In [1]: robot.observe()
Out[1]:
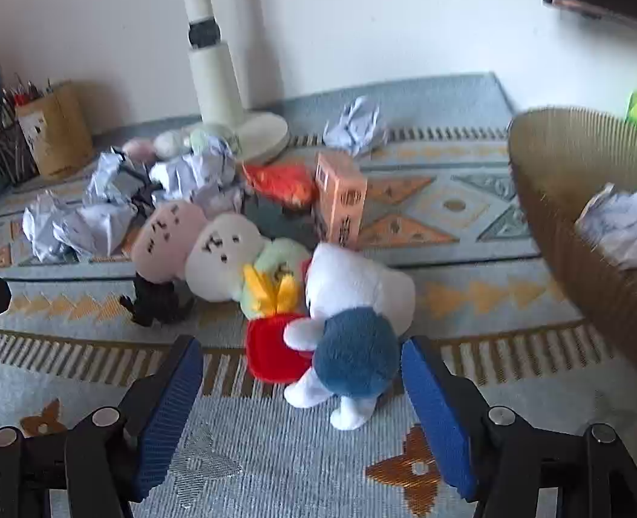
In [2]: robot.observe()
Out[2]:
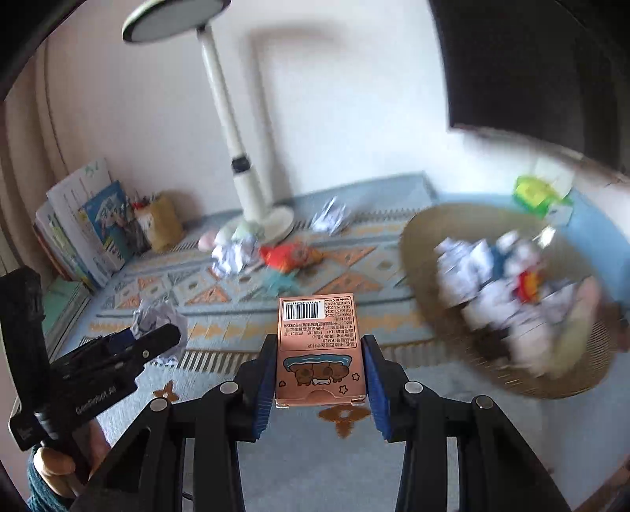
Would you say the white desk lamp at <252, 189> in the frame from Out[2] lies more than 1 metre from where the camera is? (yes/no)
No.
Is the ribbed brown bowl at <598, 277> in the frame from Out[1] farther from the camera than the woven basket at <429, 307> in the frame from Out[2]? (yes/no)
No.
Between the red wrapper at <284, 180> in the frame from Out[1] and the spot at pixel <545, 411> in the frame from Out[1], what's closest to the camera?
The spot at pixel <545, 411> in the frame from Out[1].
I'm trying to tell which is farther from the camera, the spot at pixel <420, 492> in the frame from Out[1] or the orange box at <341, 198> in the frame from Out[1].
The orange box at <341, 198> in the frame from Out[1].
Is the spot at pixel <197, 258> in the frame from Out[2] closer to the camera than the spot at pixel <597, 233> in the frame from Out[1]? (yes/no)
No.
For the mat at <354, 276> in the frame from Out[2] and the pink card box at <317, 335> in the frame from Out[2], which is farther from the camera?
The mat.
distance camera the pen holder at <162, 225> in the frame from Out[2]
~0.455 metres.
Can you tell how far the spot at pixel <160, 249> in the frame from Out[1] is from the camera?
~0.195 metres.
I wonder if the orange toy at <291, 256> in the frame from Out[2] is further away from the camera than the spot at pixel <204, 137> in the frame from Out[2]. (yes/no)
No.
